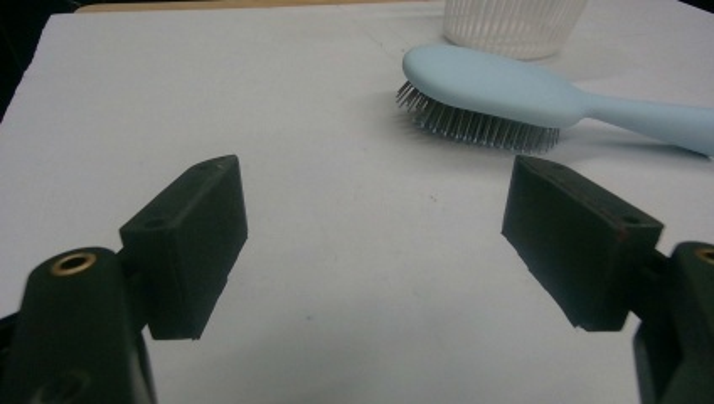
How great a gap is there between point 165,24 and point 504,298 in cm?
36.9

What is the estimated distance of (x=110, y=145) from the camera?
0.21m

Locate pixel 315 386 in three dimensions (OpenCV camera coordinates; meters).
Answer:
(-0.015, 0.065, 0.128)

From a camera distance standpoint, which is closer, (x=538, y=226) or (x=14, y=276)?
(x=538, y=226)

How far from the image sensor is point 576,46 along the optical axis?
0.39 metres

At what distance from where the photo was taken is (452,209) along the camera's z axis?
19.7 cm

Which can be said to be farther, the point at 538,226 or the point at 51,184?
the point at 51,184

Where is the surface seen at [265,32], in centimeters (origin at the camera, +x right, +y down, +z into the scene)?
(-8.8, -16.2, 34.7)

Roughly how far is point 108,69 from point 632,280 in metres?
0.33

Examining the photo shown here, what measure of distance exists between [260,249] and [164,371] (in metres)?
0.06

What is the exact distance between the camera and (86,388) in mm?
46

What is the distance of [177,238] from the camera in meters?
0.07

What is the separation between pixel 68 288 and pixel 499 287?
0.15 metres

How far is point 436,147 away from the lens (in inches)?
9.30

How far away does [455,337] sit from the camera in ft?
0.48

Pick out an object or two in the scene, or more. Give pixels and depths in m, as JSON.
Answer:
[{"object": "hairbrush", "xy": [506, 93], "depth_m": 0.215}]

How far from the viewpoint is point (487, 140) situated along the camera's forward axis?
0.770ft

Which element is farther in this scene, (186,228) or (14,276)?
(14,276)
